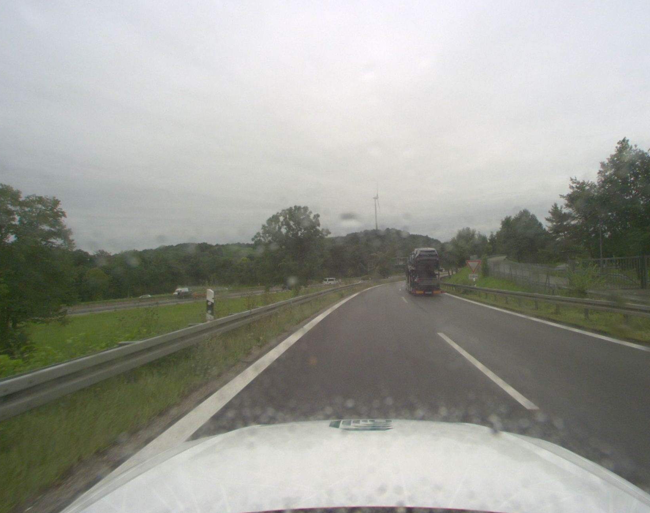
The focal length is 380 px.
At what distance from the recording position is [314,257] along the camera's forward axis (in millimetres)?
52870

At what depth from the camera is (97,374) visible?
4.22m

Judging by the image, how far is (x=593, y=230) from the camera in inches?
1460

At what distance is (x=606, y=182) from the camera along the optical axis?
3623cm

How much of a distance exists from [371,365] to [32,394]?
4555mm

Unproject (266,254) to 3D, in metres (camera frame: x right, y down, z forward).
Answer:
(-7.94, -0.18, 53.81)

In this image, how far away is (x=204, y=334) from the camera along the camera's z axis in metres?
6.91

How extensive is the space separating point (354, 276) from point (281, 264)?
41.8ft

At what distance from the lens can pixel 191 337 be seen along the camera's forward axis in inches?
258

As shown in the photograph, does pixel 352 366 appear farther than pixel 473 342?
No

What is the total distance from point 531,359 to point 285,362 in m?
4.49

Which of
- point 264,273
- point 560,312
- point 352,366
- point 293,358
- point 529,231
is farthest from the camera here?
point 529,231

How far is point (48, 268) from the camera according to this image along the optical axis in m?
31.1

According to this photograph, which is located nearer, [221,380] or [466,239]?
[221,380]

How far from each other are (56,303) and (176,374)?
3142 cm

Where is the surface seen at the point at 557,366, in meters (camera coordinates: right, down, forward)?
(3.95, 1.84, 6.12)

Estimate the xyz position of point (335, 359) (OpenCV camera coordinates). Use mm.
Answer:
(216, 1896, 7040)

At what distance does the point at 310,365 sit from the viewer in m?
6.63

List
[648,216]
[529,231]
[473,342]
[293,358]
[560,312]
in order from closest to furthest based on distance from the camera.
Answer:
[293,358], [473,342], [560,312], [648,216], [529,231]

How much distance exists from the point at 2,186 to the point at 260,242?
2719cm

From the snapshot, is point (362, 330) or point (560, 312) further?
point (560, 312)

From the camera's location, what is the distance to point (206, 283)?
27.1ft

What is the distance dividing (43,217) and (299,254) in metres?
30.5
